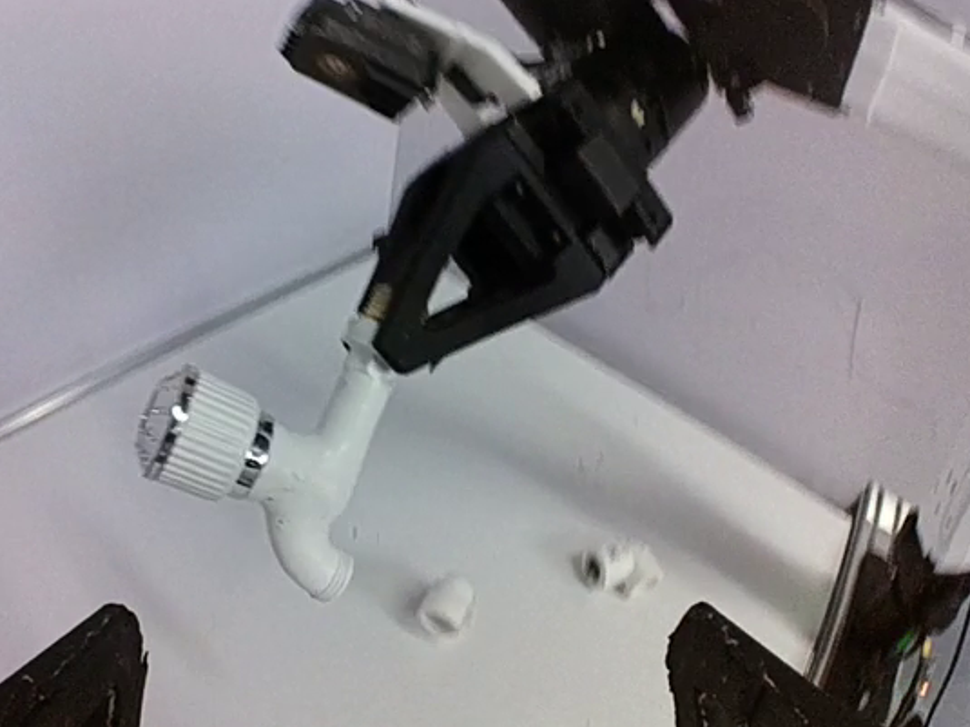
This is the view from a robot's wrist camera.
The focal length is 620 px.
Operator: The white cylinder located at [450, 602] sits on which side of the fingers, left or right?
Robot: right
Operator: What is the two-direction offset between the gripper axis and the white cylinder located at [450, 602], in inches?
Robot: 1.0 inches to the right / 10.3 inches down
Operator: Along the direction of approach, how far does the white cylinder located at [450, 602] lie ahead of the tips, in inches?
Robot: approx. 8.7 inches
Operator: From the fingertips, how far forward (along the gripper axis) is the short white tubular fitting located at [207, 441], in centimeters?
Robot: approx. 8.2 centimeters
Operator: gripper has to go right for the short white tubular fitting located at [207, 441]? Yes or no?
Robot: no
